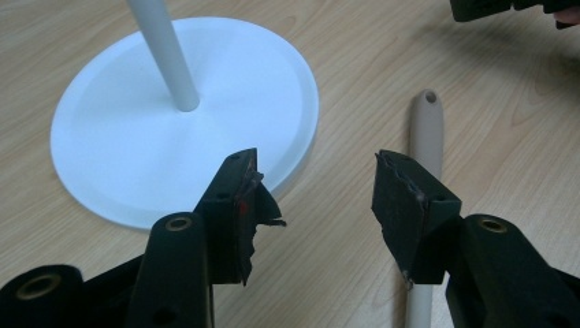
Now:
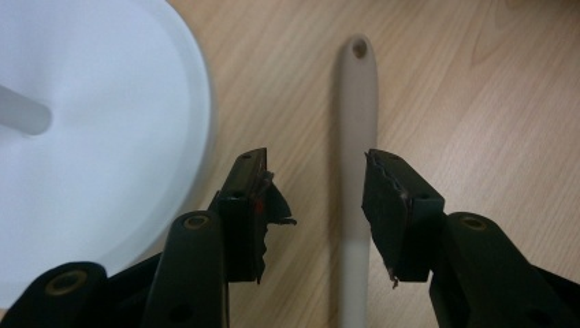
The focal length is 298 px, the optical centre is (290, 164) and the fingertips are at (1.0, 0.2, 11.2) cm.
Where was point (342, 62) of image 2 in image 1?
[417, 104]
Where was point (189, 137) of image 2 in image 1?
[298, 136]
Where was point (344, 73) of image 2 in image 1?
[418, 110]
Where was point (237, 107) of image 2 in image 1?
[333, 122]
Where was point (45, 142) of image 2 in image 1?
[189, 119]
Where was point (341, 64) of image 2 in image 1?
[416, 105]
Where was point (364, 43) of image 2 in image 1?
[434, 94]
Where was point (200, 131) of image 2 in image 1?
[308, 132]
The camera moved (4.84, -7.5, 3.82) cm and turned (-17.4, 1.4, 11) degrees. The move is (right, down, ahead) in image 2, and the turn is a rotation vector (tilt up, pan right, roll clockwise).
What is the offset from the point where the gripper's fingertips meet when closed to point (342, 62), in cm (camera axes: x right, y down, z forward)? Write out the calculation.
Same point in image 1: (417, 104)
Lens distortion: small
With the camera's turn undone = (417, 104) rotated by (17.4, -1.4, -11) degrees = (400, -25)
Shift in y = -25 - 62 = -87 px
Pixels from centre = -25 - 164 = -189 px
Depth = (focal length * move down - pixels from centre * move ahead) / shift = (298 * (-7.5) - (-189) * 3.82) / (-87) = (-2235 - (-721.98)) / (-87) = -1513.02 / (-87) = 17.4 cm
Right of the camera = (x - centre x) * depth / focal length = (342 - 290) * 17.4 / 298 = 3.0 cm
Down from the camera = (y - centre y) * depth / focal length = (62 - 164) * 17.4 / 298 = -6.0 cm
Offset = (right, down, depth) - fingertips = (3.0, -6.0, 17.4) - (1.0, 0.2, 11.2) = (2.0, -6.2, 6.2) cm
Would closing now pinch that exact spot? no
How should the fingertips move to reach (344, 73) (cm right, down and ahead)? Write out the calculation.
Same point in image 1: (418, 110)
Lens distortion: small
With the camera's turn undone = (418, 110) rotated by (17.4, -1.4, -11) degrees = (401, -17)
Shift in y = -17 - 73 = -90 px
Pixels from centre = -17 - 164 = -181 px
Depth = (focal length * move down - pixels from centre * move ahead) / shift = (298 * (-7.5) - (-181) * 3.82) / (-90) = (-2235 - (-691.42)) / (-90) = -1543.58 / (-90) = 17.2 cm
Right of the camera = (x - centre x) * depth / focal length = (344 - 290) * 17.2 / 298 = 3.1 cm
Down from the camera = (y - centre y) * depth / focal length = (73 - 164) * 17.2 / 298 = -5.3 cm
Offset = (right, down, depth) - fingertips = (3.1, -5.3, 17.2) - (1.0, 0.2, 11.2) = (2.1, -5.5, 6.0) cm
Would closing now pinch that exact spot? no
